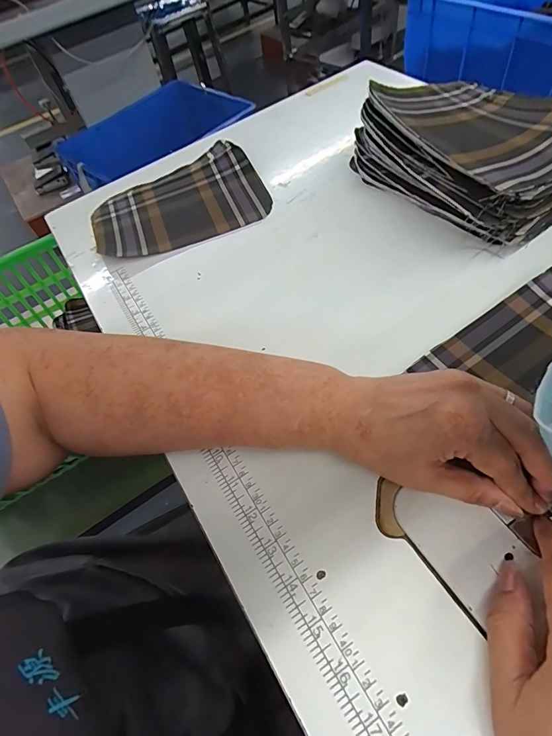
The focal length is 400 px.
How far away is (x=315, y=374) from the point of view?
0.260 meters

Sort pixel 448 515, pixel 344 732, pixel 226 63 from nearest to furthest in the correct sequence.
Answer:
pixel 344 732 → pixel 448 515 → pixel 226 63

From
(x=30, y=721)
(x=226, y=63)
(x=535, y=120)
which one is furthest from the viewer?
(x=226, y=63)

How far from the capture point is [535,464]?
0.754ft

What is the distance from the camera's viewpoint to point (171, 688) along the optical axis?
280mm

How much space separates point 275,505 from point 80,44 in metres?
1.724

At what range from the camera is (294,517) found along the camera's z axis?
26.5 centimetres

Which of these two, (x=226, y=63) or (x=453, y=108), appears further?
(x=226, y=63)

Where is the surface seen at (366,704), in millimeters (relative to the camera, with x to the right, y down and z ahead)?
(47, 176, 207)

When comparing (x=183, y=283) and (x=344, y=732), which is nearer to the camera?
(x=344, y=732)

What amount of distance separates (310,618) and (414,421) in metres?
0.130

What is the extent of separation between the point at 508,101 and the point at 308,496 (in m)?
0.439

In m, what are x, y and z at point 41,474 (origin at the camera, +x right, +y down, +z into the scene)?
(-0.164, 0.074, 0.277)

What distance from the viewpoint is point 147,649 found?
0.296 m

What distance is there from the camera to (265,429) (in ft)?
0.829

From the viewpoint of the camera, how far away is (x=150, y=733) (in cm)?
25.1

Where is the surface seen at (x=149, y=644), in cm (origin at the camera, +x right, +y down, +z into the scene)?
(-9.6, 21.0, 29.9)

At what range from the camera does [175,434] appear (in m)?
0.262

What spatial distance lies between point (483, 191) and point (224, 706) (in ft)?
1.451

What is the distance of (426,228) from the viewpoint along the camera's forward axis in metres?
0.397

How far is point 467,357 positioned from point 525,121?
243 millimetres

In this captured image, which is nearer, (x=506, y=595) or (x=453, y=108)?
(x=506, y=595)

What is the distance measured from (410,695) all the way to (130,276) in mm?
408
